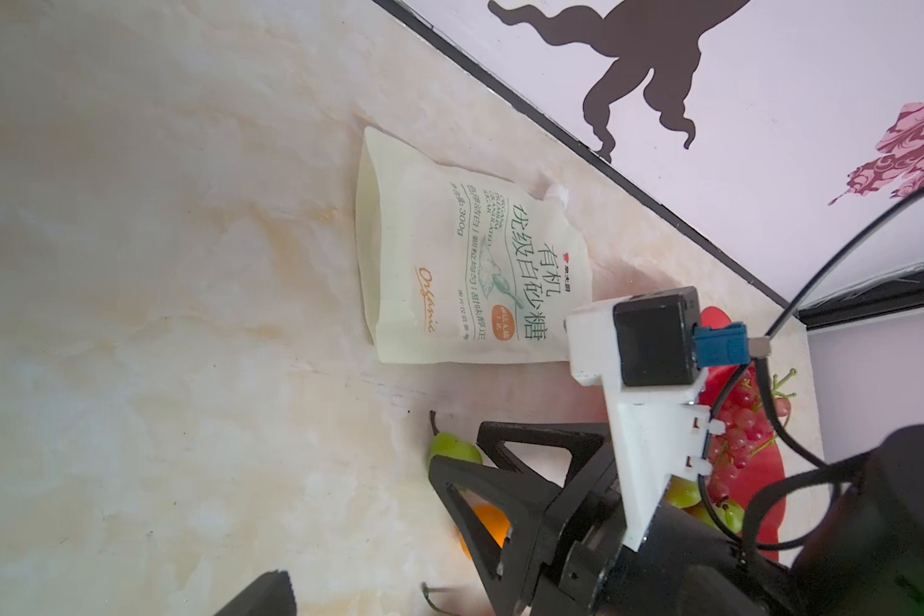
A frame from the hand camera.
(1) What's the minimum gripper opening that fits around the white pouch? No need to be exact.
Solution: About 0.13m.
